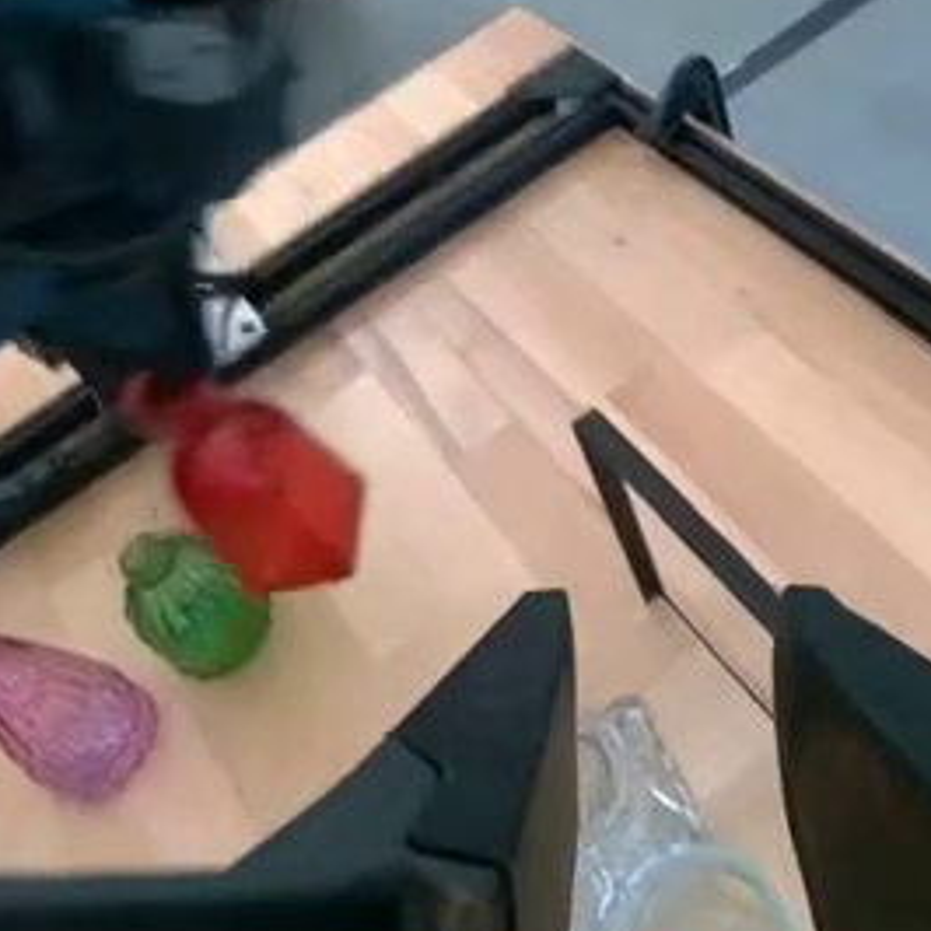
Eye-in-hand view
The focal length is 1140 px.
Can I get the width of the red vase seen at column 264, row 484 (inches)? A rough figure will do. Close to 2 in.
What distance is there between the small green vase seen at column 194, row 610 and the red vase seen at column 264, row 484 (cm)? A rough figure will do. That's roughly 18 cm.
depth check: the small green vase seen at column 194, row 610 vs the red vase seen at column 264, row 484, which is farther That would be the small green vase.
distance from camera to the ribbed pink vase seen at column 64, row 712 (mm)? About 557 mm from the camera.
